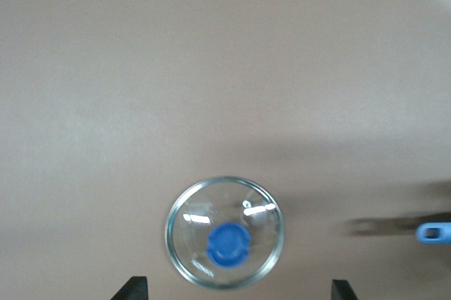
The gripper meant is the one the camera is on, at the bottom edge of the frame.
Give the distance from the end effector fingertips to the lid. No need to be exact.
25 centimetres
